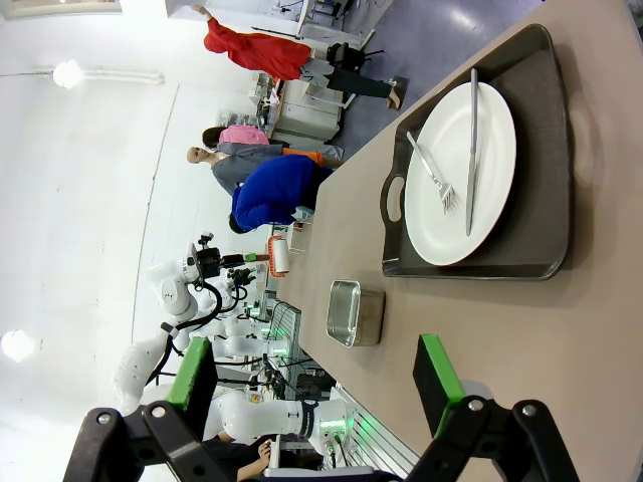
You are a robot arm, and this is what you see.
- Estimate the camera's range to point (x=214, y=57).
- ~159.9 in.
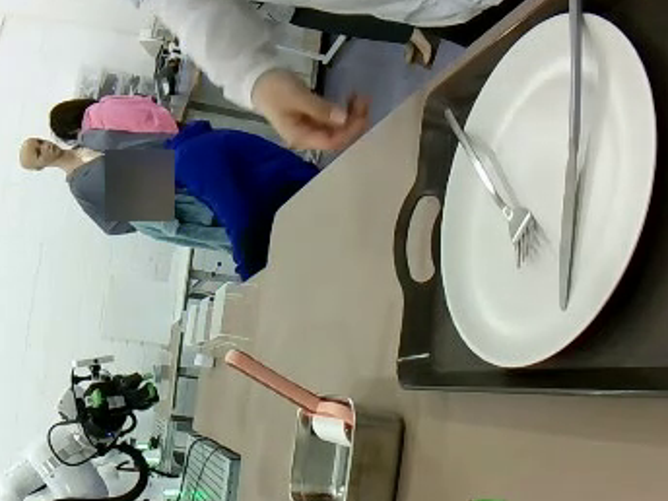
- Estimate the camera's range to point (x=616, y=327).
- ~16.2 in.
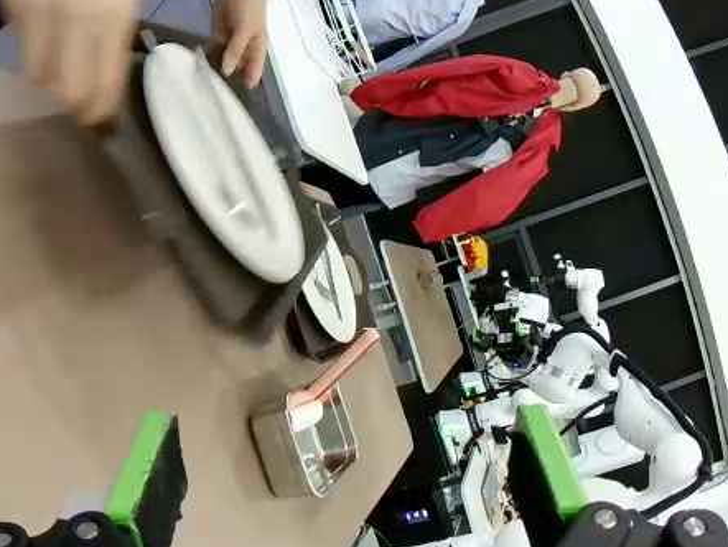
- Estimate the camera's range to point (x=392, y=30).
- ~88.1 in.
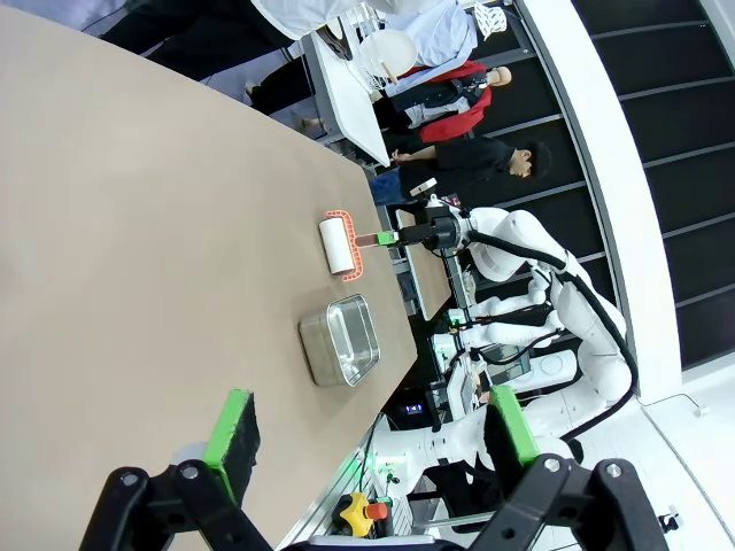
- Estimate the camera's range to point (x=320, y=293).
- ~28.0 in.
